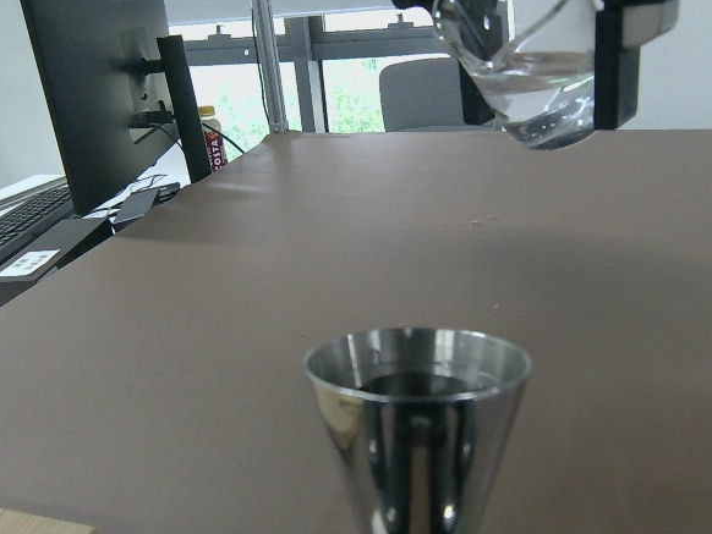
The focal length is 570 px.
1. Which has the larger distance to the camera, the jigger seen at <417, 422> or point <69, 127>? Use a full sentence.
Between point <69, 127> and the jigger seen at <417, 422>, the one that lies farther from the camera is point <69, 127>.
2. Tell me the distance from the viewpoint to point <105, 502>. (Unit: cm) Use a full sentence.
Along the camera's viewing axis, point <105, 502> is 35.8 cm out.
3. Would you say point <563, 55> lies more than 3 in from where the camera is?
Yes.
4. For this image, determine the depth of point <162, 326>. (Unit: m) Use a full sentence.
Measured from the camera, point <162, 326> is 0.548 m away.
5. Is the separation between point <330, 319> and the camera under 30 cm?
No.
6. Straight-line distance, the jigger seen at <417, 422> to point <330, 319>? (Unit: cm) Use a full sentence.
The segment joining the jigger seen at <417, 422> and point <330, 319> has a length of 43.0 cm.
